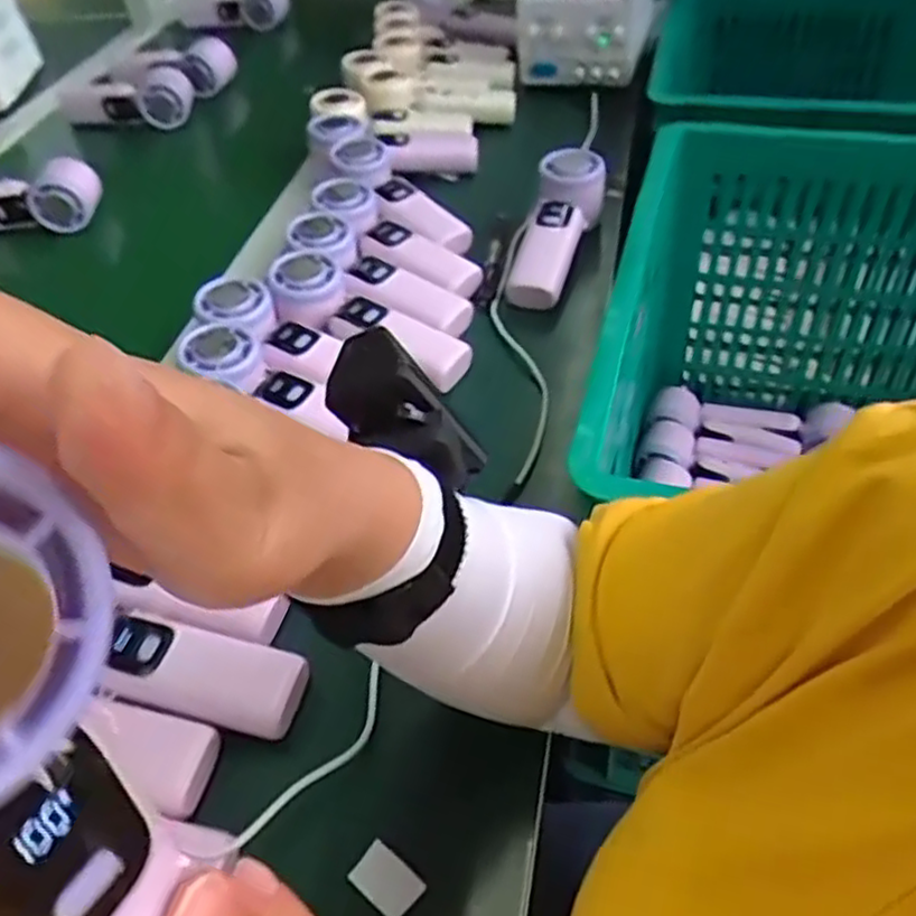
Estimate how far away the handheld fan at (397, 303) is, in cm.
58.1
